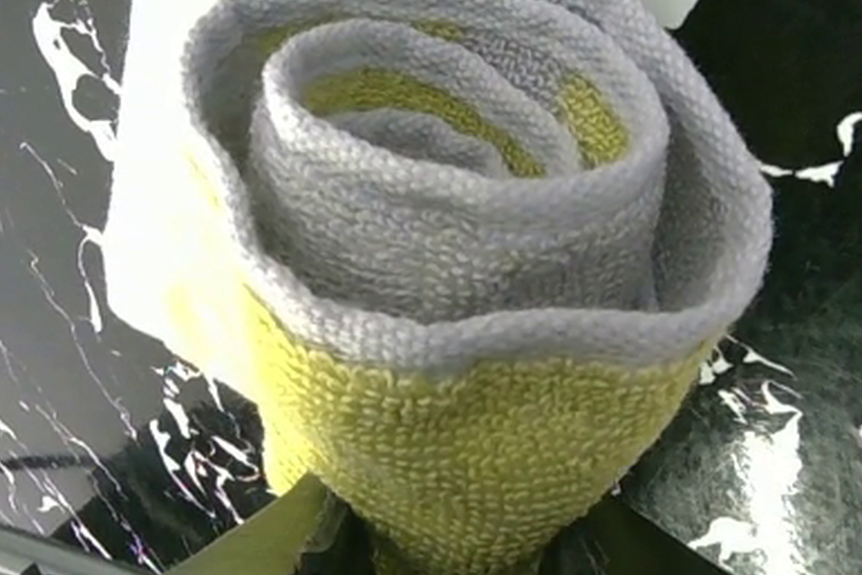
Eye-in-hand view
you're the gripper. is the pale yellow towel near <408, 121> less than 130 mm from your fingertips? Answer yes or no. Yes.
